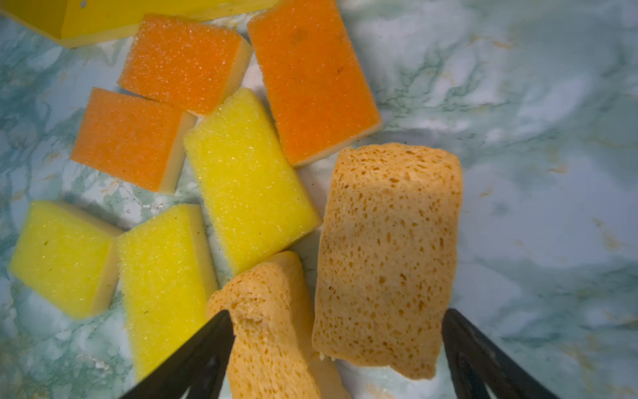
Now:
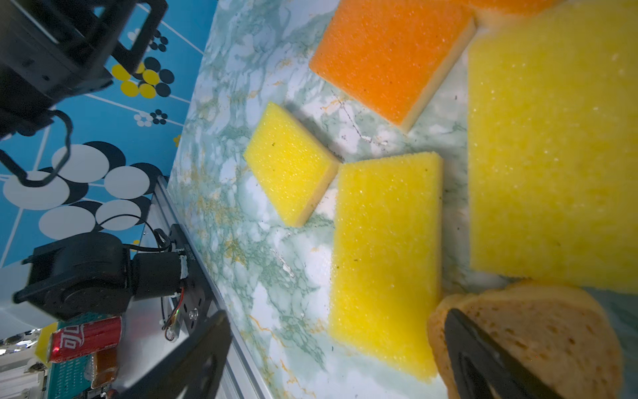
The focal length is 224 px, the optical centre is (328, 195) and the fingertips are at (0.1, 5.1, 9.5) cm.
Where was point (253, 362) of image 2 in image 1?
out of view
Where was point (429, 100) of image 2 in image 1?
[182, 166]
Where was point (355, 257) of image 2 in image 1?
[144, 310]
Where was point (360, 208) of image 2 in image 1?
[140, 267]
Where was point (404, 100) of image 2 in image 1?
[153, 172]
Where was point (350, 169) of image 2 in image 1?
[126, 238]
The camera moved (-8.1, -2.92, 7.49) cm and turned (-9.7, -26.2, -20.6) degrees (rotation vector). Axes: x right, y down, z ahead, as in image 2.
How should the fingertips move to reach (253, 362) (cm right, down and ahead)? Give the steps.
Same point in image 1: out of view, so can't triangulate
Depth by eye ≈ 23.1 cm
Right of the camera ≈ -7.9 cm
Down from the camera ≈ 16.1 cm
From the fingertips = (right, down, depth) - fingertips = (-7.9, 16.1, 23.1) - (0.1, 5.1, 9.5) = (-8.0, 11.0, 13.6) cm
Between the fingers? no
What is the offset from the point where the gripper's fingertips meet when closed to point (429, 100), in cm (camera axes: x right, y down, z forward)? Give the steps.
Same point in image 1: (182, 166)
Lens distortion: small
With the camera's turn undone = (182, 166) rotated by (9.7, 26.2, 20.6) degrees = (319, 106)
Disparity in x = 319 - 429 = -110 px
Pixels from centre = 319 - 328 = -9 px
Depth = (focal length · move right - pixels from centre · move ahead) / disparity = (224 · (-8.1) - (-9) · 7.49) / (-110) = (-1814.4 - (-67.41)) / (-110) = -1746.99 / (-110) = 15.9 cm
Right of the camera ≈ 7.1 cm
Down from the camera ≈ -6.3 cm
From the fingertips = (right, down, depth) - fingertips = (7.1, -6.3, 15.9) - (0.1, 5.1, 9.5) = (7.0, -11.4, 6.4) cm
Between the fingers? no
